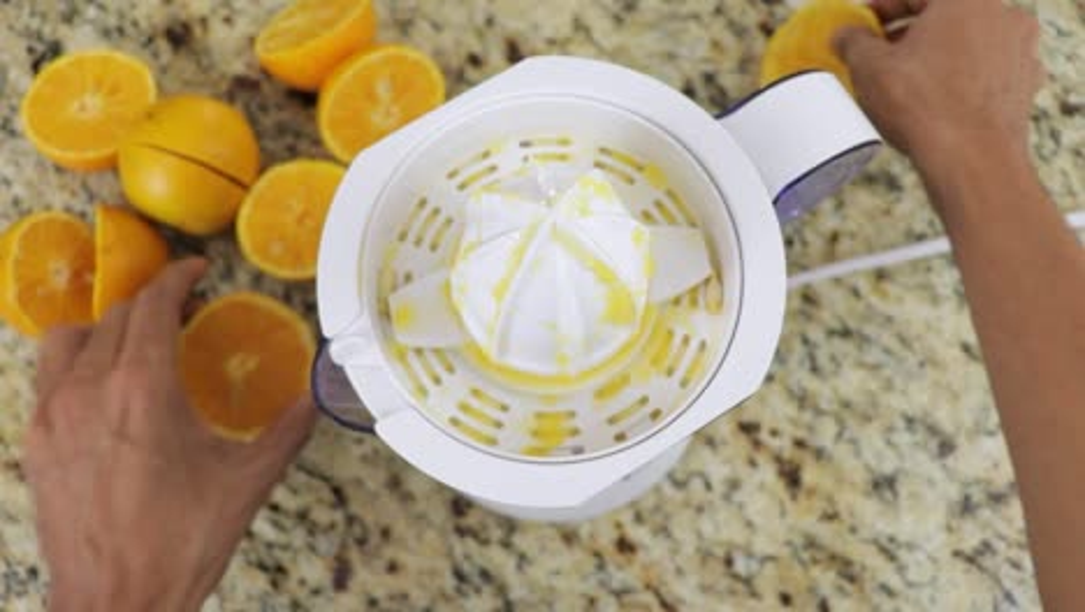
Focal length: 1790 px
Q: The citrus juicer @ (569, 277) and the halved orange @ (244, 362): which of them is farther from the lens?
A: The halved orange
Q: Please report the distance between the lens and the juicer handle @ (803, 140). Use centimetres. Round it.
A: Around 72 cm
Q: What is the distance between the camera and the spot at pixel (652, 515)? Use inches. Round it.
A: Around 35 in
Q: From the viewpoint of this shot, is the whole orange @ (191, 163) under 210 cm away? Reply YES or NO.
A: YES
